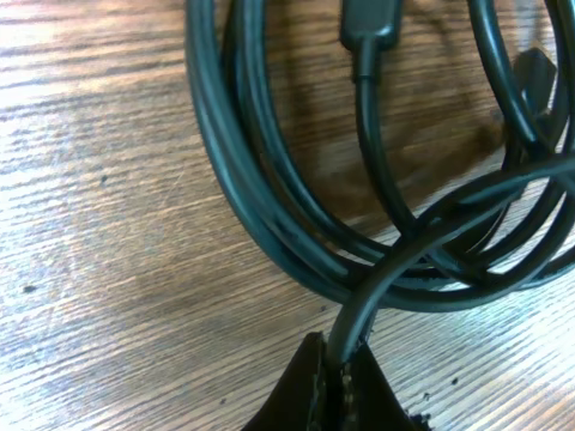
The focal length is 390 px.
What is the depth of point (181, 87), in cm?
9.6
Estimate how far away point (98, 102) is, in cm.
8.8
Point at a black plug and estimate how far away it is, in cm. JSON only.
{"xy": [369, 24], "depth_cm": 10.5}
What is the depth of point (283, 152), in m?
0.096
